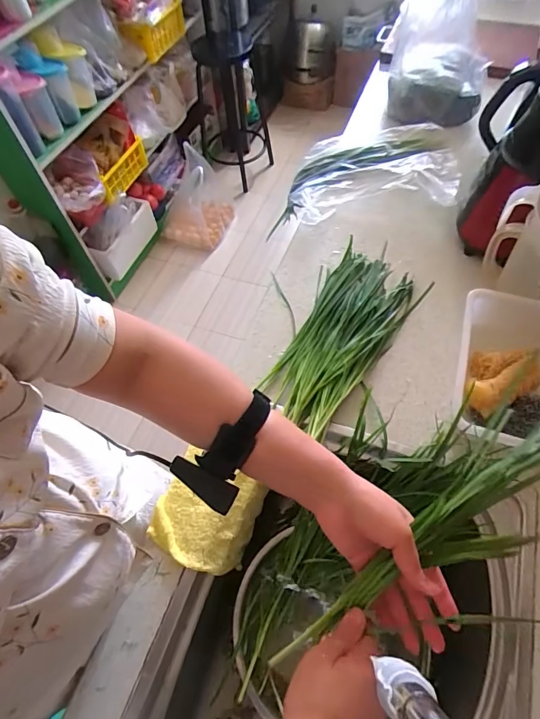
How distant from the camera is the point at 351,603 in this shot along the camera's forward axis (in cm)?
37.9

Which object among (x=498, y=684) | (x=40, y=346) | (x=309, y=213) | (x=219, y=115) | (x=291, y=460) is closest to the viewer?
(x=40, y=346)

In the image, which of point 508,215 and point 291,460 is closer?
point 291,460

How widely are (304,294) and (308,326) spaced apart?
79mm

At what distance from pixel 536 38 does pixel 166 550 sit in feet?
5.268

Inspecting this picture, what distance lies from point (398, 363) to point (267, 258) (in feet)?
4.046

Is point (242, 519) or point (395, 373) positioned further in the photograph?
point (395, 373)

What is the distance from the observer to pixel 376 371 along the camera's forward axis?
67.3 centimetres

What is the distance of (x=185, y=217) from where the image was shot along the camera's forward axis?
186.1 cm

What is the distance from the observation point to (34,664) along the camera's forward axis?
14.42 inches

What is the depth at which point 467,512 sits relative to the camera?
1.185 feet

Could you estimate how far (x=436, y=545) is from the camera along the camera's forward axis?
0.371m

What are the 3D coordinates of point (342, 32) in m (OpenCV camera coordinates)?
(0.372, -1.679, 2.044)

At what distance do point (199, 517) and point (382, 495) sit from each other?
296 mm

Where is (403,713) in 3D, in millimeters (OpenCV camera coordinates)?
(84, 224, 252)

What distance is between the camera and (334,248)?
81.7 cm

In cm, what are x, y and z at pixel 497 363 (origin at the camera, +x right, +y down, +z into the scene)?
(34.6, 0.6, 60.6)

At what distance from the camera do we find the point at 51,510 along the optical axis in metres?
0.380

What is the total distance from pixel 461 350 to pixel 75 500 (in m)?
0.591

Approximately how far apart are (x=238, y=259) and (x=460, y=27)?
111.4 centimetres

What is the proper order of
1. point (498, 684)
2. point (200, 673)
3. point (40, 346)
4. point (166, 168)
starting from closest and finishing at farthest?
point (40, 346)
point (498, 684)
point (200, 673)
point (166, 168)

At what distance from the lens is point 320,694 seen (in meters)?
0.332

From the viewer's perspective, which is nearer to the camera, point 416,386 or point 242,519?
point 242,519
